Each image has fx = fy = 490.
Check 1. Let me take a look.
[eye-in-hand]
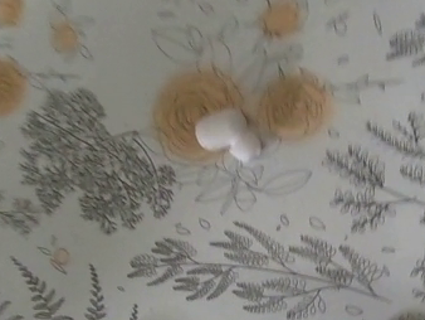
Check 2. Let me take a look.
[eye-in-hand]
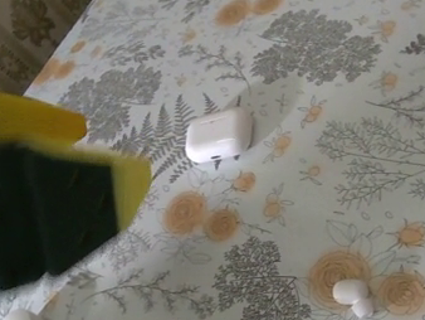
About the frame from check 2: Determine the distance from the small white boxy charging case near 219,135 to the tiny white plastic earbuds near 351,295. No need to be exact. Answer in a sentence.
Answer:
Measured in 3D, the distance from the small white boxy charging case near 219,135 to the tiny white plastic earbuds near 351,295 is 7 inches.
